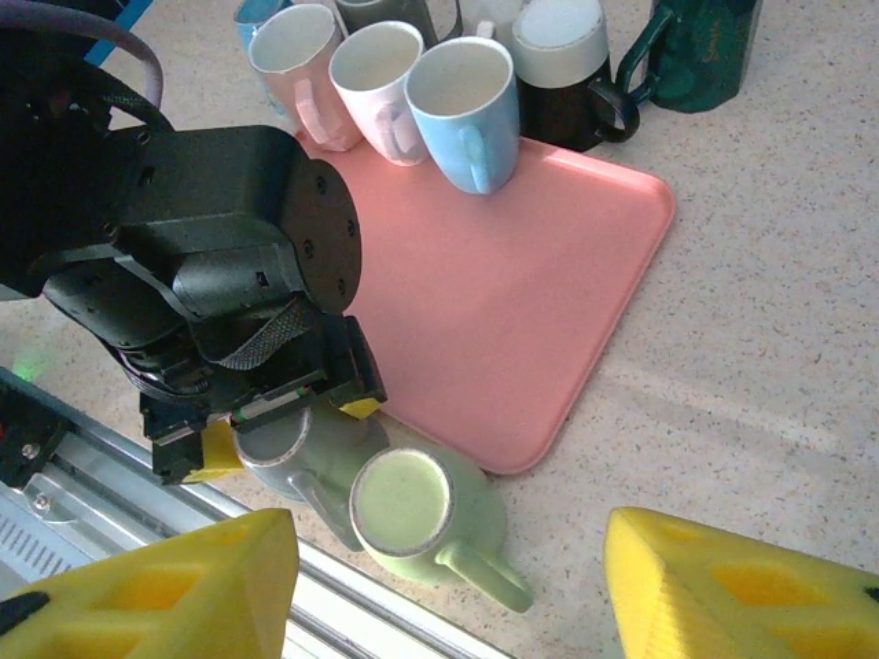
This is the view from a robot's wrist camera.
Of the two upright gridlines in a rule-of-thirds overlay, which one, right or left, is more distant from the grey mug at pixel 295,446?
Right.
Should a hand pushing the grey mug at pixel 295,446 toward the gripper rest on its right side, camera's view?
No.
